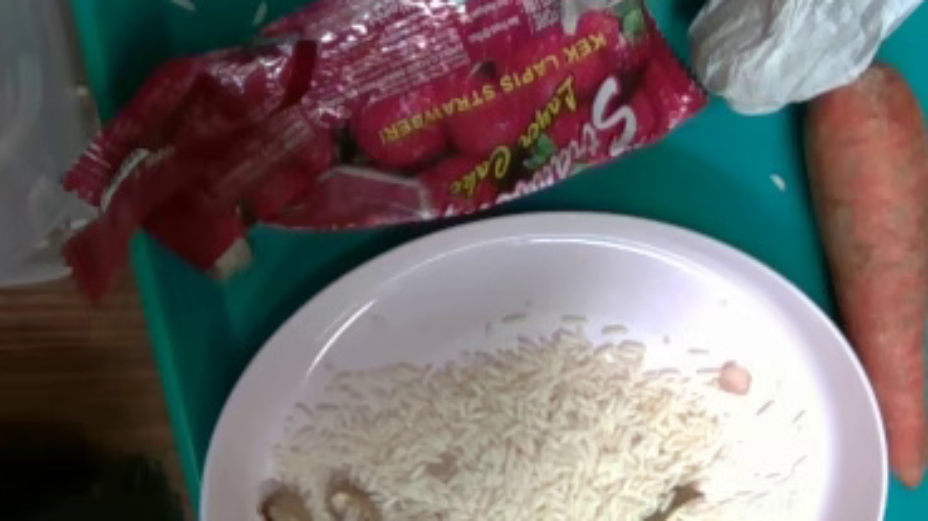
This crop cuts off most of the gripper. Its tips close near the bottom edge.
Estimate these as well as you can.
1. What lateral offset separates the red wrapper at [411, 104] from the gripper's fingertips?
left: 3.4 cm
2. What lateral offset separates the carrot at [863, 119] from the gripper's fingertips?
right: 6.9 cm
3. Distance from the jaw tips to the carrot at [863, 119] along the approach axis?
about 10.9 cm
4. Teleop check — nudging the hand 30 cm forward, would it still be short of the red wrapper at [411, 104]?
no
